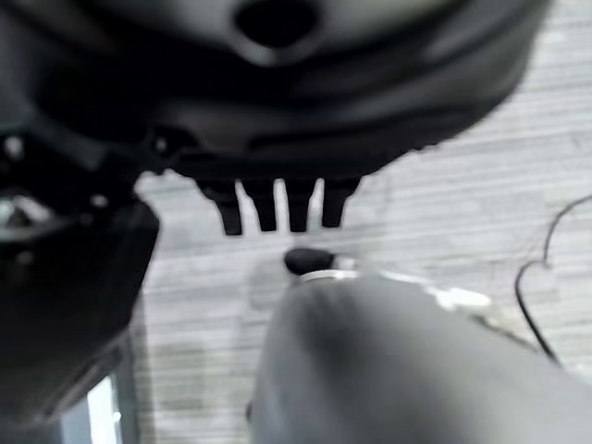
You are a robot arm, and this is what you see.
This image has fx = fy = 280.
Checking: how far is the spot at [581, 100] from my camera right now (m)? Use a full sentence.
The picture puts the spot at [581, 100] at a depth of 0.586 m.

Checking: how far is the spot at [49, 320] from my camera right now (m)? Use a full sentence.
The picture puts the spot at [49, 320] at a depth of 0.076 m.

Checking: how far is the spot at [318, 339] from my camera right now (m)? Use a full sentence.
The picture puts the spot at [318, 339] at a depth of 0.158 m.

Checking: how far is the spot at [453, 161] from my camera right now (m)? Use a full sentence.
The picture puts the spot at [453, 161] at a depth of 0.597 m.

Checking: how far is the spot at [381, 356] from my camera right now (m)? Use a full sentence.
The picture puts the spot at [381, 356] at a depth of 0.139 m.

Checking: how far is the spot at [99, 271] from my camera right now (m)? Use a full sentence.
The picture puts the spot at [99, 271] at a depth of 0.082 m.

